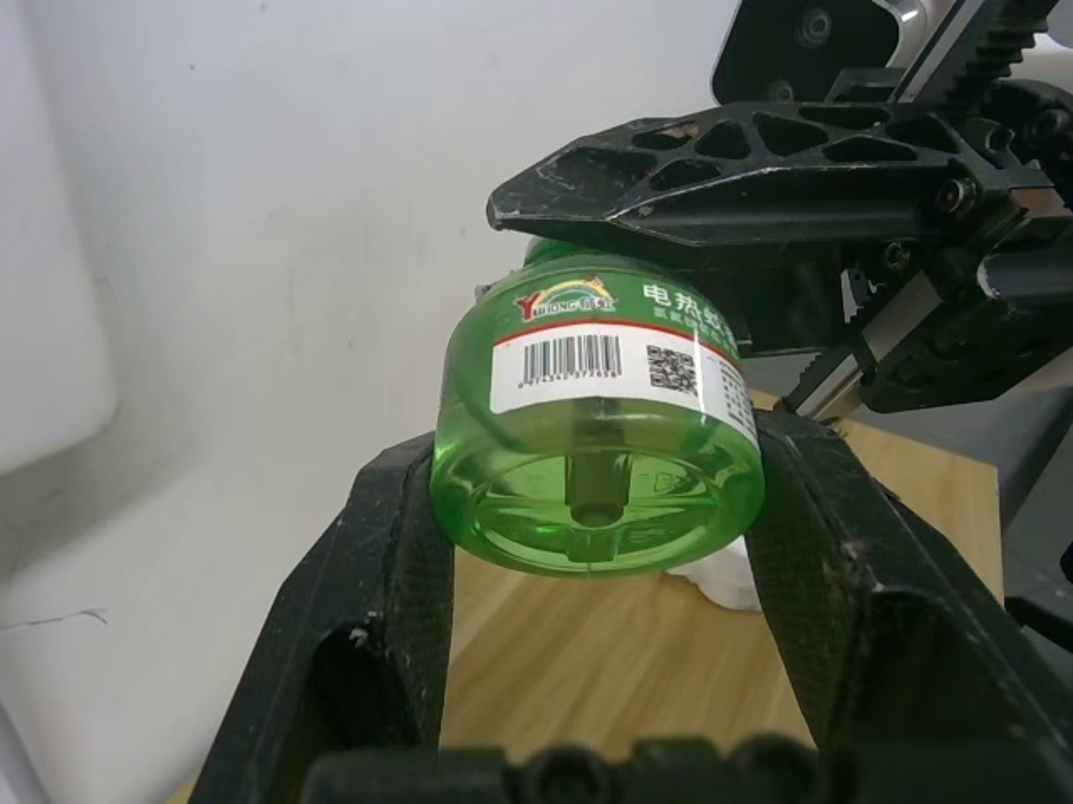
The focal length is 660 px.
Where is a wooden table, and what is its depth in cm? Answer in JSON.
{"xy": [621, 662], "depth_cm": 33.6}
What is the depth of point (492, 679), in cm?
32.9
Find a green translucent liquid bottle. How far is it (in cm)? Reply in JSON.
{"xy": [602, 439], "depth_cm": 7.5}
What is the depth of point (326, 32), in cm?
21.2
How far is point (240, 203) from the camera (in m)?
0.20
